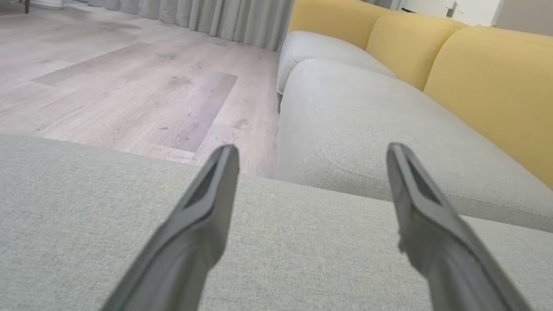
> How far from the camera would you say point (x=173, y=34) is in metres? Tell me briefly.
The distance from the camera to point (x=173, y=34) is 3.11 m.
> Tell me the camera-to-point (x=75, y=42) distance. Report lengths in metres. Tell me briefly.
Point (x=75, y=42) lies at roughly 2.17 m from the camera.
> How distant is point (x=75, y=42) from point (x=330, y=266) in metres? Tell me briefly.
Point (x=75, y=42) lies at a distance from point (x=330, y=266) of about 2.33 m.
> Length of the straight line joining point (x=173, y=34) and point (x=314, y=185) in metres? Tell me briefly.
Measured in 3D, the distance from point (x=173, y=34) to point (x=314, y=185) is 2.82 m.
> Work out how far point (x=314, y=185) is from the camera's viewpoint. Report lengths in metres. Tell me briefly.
Relative to the camera, point (x=314, y=185) sits at a depth of 0.66 m.
